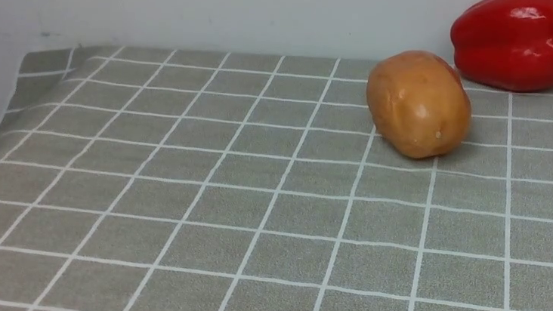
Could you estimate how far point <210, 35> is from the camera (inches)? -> 22.0 inches.
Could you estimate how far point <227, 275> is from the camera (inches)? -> 13.5 inches.
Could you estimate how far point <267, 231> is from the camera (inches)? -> 14.5 inches.
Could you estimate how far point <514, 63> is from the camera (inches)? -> 18.3 inches.
